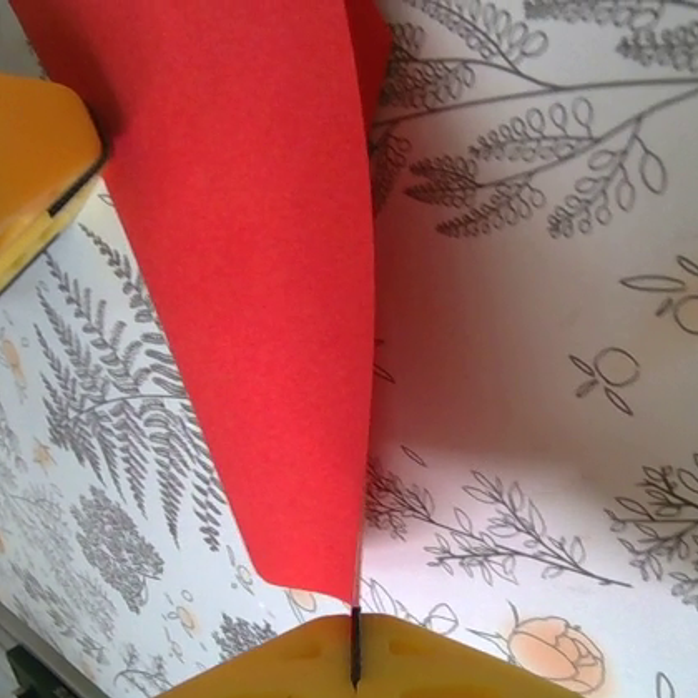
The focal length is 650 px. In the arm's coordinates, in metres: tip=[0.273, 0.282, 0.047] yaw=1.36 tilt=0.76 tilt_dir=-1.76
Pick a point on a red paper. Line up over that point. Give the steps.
Red paper: at (230, 108)
Spot straight below the gripper: (489, 531)
Error right in the image: about -0.051 m
Error up in the image: about 0.069 m
Image right, in the arm's axes = (cos(yaw), sin(yaw)) = (cos(1.36), sin(1.36)) = (0.209, 0.978)
Image up, in the arm's axes = (-sin(yaw), cos(yaw)) = (-0.978, 0.209)
Move = error right * image right + error up * image up = -0.051 * (0.209, 0.978) + 0.069 * (-0.978, 0.209) = (-0.078, -0.035) m
New position = tip + move = (0.273, 0.282) + (-0.078, -0.035) = (0.195, 0.247) m
Distance to move = sqrt((-0.078)^2 + (-0.035)^2) = 0.085 m
Lined up before the move (within 0.02 m)? 0.085 >= 0.02, so no
